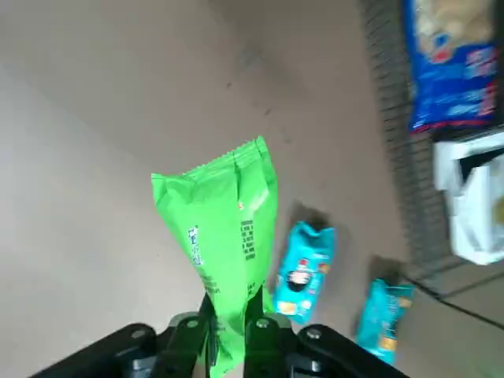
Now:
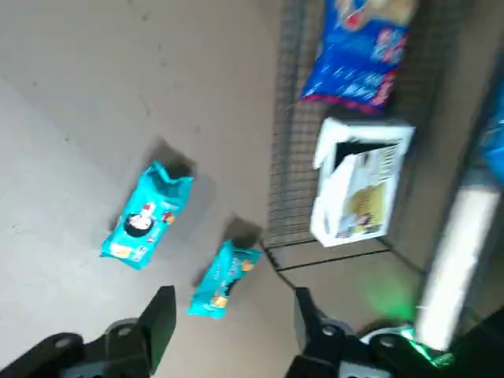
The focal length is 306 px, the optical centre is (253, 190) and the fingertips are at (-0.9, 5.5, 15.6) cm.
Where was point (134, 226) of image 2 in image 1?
[295, 281]
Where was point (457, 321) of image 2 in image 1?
out of view
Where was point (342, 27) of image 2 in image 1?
[432, 63]
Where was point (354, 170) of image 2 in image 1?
[487, 179]
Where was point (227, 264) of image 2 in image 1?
[383, 304]
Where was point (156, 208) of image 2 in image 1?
[311, 261]
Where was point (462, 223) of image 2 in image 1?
out of view
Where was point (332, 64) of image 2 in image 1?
[432, 95]
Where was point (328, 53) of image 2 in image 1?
[425, 87]
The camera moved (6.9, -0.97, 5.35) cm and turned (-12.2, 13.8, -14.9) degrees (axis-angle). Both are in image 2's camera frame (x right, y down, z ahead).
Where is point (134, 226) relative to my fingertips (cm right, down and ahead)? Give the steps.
Match in image 1: (295, 281)
Lens distortion: small
Without the rotation = (295, 281) rotated by (12.2, -13.8, 14.9) degrees = (206, 212)
Disparity in x = 206 - 134 = 72 px
Pixels from centre = 206 - 253 = -47 px
Depth = (focal length * move right - pixels from centre * move ahead) / disparity = (306 * 6.9 - (-47) * 5.35) / 72 = (2111.4 - (-251.45)) / 72 = 2362.85 / 72 = 32.8 cm
Right of the camera = (x - centre x) * depth / focal length = (134 - 253) * 32.8 / 306 = -12.8 cm
Down from the camera = (y - centre y) * depth / focal length = (226 - 190) * 32.8 / 306 = 3.9 cm
From the fingertips = (right, down, depth) - fingertips = (-12.8, 3.9, 32.8) - (-0.9, 5.5, 15.6) = (-11.9, -1.6, 17.2) cm
Between the fingers? no
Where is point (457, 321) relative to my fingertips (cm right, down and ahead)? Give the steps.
Match in image 1: out of view, so can't triangulate
Depth: about 25.4 cm
Right of the camera: about 17.2 cm
Down from the camera: about 11.0 cm
From the fingertips = (right, down, depth) - fingertips = (17.2, 11.0, 25.4) - (-0.9, 5.5, 15.6) = (18.1, 5.5, 9.8) cm
Between the fingers? no
